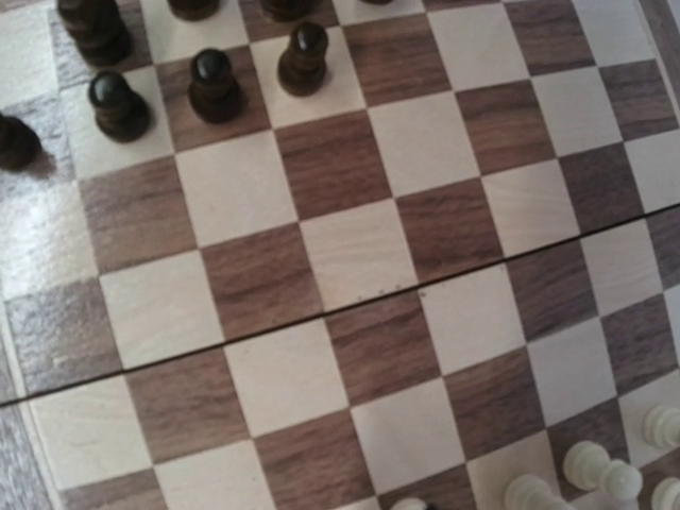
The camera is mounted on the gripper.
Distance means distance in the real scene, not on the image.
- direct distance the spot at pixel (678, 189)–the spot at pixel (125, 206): 19.5 centimeters
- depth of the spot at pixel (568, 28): 18.3 centimeters
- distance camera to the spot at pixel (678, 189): 18.5 centimeters
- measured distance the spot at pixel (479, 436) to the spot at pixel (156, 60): 15.7 centimeters
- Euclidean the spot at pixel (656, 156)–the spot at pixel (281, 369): 15.6 centimeters
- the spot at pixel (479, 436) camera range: 16.6 centimeters
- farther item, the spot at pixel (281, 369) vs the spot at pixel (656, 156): The spot at pixel (656, 156)
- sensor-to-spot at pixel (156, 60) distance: 15.9 centimeters
